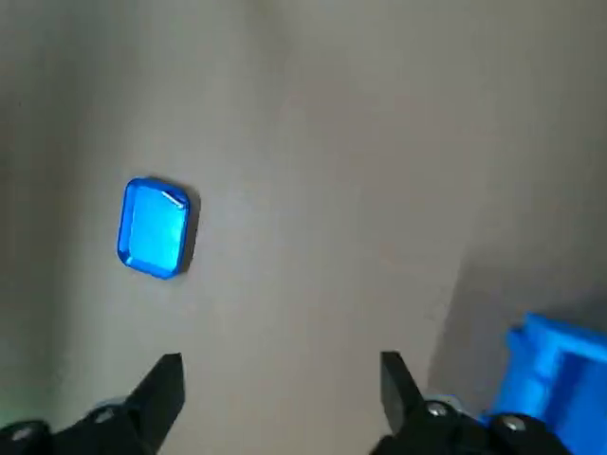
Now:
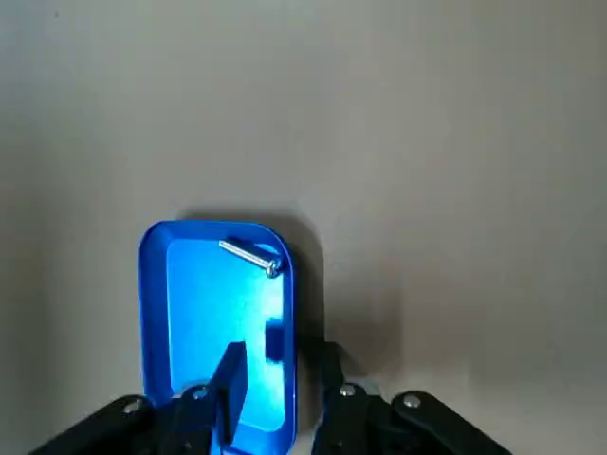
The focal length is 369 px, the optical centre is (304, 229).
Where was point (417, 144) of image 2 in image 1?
[238, 172]
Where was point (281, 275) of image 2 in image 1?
[184, 210]
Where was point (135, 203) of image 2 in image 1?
[122, 163]
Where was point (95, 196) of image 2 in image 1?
[100, 154]
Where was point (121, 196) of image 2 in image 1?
[116, 158]
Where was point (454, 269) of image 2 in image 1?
[241, 217]
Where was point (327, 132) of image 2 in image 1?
[210, 158]
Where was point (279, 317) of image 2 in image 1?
[180, 224]
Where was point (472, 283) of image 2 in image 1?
[246, 222]
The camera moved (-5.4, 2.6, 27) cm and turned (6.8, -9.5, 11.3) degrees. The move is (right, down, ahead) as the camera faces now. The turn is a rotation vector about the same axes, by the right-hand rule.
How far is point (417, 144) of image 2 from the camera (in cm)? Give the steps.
Same point in image 1: (238, 172)
Lens distortion: small
Corrected for the turn = (238, 172) rotated by (-6.8, 9.5, -11.3) degrees = (295, 224)
Disparity in x = 295 - 417 = -122 px
Pixels from centre = 295 - 304 = -9 px
Depth = (focal length * move right - pixels from centre * move ahead) / disparity = (369 * (-5.4) - (-9) * 27) / (-122) = (-1992.6 - (-243)) / (-122) = -1749.6 / (-122) = 14.3 cm
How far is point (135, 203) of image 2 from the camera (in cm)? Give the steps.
Same point in image 1: (122, 163)
Lens distortion: small
Corrected for the turn = (122, 163) rotated by (-6.8, 9.5, -11.3) degrees = (189, 238)
Disparity in x = 189 - 135 = 54 px
Pixels from centre = 189 - 304 = -115 px
Depth = (focal length * move right - pixels from centre * move ahead) / disparity = (369 * (-5.4) - (-115) * 27) / 54 = (-1992.6 - (-3105)) / 54 = 1112.4 / 54 = 20.6 cm
